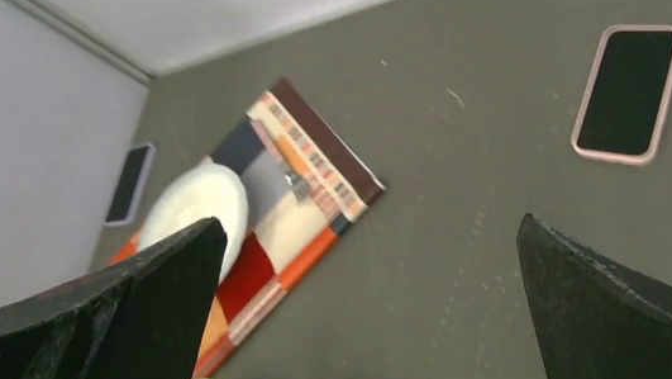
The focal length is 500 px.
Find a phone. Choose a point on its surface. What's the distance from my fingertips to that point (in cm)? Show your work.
Where the fingertips would meet: pixel (370, 226), depth ≈ 14.9 cm
Phone: pixel (634, 69), depth ≈ 50.2 cm
Ahead = object depth − fingertip depth = 50.2 − 14.9 = 35.3 cm
Right of the fingertips ≈ 26.0 cm
Down from the fingertips ≈ -11.1 cm
Distance = √(ahead² + right² + down²) = √(35.3² + 26.0² + (-11.1)²) = 45.2 cm
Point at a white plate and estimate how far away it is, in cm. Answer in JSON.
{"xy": [210, 189], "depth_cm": 72.3}
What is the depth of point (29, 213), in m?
0.818
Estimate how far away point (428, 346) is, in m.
0.495
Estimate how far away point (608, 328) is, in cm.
9.3
